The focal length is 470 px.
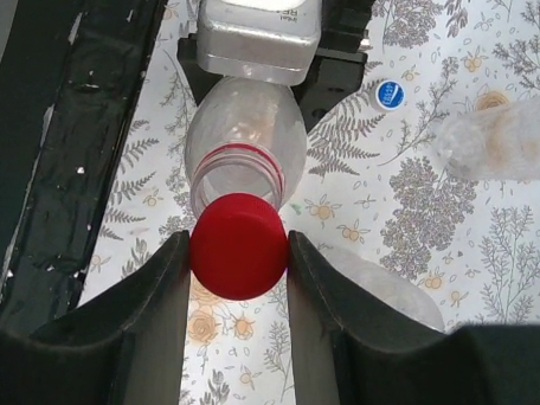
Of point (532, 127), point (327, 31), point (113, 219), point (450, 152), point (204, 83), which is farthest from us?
point (450, 152)

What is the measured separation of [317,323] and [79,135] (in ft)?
1.266

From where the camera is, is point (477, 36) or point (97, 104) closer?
point (97, 104)

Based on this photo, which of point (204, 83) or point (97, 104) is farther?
point (97, 104)

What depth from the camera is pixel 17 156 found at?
1.328ft

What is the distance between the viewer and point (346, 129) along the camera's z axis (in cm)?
44.8

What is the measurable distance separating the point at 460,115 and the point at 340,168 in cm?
12.4

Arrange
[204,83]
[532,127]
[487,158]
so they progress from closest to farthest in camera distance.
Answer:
[204,83], [532,127], [487,158]

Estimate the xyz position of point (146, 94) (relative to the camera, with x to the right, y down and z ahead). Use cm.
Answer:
(-11.4, -10.0, 41.8)

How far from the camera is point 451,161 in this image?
45.1 cm

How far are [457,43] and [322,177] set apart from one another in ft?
0.625

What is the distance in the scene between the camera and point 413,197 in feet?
1.514

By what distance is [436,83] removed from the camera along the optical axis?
46.0 cm

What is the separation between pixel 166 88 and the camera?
1.382 feet

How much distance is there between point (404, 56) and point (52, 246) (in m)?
0.379

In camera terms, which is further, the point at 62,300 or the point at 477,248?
the point at 477,248

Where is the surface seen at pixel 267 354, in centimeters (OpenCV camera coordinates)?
(-0.3, 14.4, 44.7)

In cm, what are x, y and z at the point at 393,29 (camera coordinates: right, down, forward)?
(12.0, -16.9, 45.1)

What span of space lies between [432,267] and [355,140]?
14.6 centimetres

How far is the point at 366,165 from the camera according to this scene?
453 millimetres

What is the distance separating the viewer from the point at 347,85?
0.724ft

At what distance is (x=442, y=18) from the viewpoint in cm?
45.8

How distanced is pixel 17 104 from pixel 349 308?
0.412m
